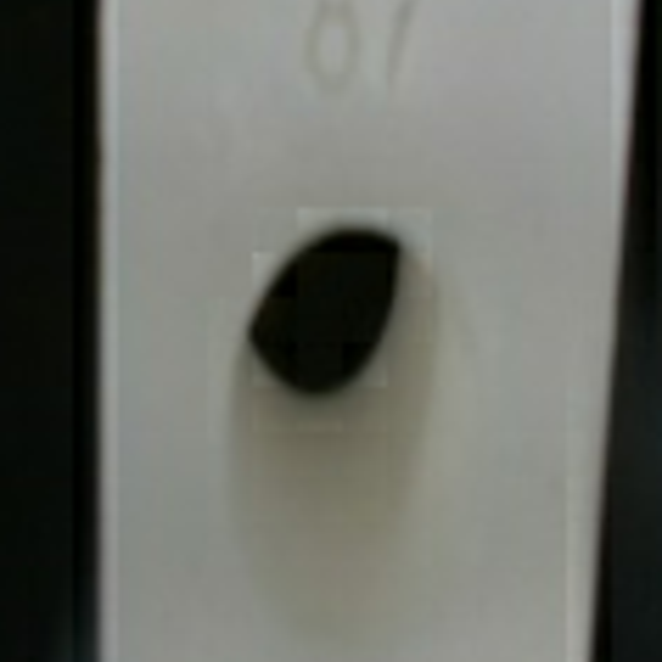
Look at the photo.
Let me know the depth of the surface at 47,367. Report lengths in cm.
8.1cm
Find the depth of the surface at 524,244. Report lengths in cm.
5.3cm
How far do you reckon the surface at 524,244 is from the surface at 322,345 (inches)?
1.3in
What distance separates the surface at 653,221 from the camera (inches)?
3.3in
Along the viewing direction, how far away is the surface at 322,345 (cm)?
8.3cm
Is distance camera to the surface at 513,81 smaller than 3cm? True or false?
false
